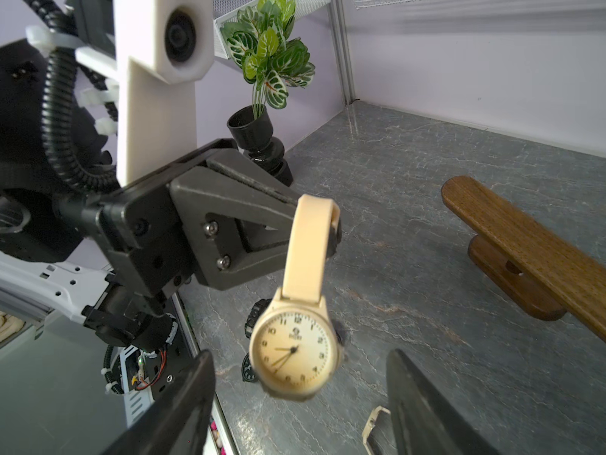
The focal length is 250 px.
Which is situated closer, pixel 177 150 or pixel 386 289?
pixel 177 150

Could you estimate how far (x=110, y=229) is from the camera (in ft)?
0.341

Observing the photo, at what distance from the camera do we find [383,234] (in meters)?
0.469

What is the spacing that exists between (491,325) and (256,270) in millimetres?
352

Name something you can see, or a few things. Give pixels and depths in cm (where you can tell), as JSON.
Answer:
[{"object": "dial", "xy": [295, 351]}, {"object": "stand", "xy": [563, 267], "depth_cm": 27.5}]

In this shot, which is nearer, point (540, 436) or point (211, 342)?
point (540, 436)

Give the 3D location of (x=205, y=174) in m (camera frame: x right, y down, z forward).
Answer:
(-0.044, -0.022, 0.113)

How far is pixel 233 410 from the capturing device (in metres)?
0.359

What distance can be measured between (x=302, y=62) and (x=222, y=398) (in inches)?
20.01

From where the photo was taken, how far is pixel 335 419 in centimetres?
32.1

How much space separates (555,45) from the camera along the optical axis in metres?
0.421

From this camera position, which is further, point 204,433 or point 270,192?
point 270,192

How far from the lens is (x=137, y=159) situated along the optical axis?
10.6cm

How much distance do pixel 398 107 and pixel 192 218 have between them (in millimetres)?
759

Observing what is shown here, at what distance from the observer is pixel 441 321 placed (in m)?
0.353

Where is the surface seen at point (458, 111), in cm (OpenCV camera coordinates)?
(36.5, -25.4, 59.9)

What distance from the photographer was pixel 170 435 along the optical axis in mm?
70

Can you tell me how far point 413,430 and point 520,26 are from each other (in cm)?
63.4
